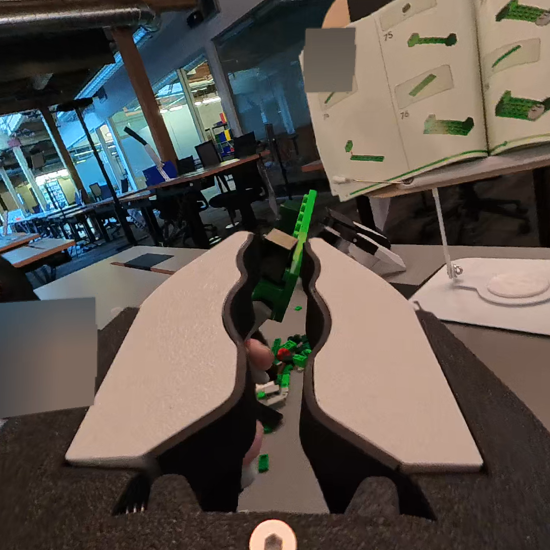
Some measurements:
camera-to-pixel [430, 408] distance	71 mm.
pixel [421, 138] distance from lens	398 mm.
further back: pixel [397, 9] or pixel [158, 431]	Pixel [397, 9].
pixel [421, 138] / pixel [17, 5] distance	5205 mm.
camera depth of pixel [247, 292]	105 mm.
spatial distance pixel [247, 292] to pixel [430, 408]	52 mm.
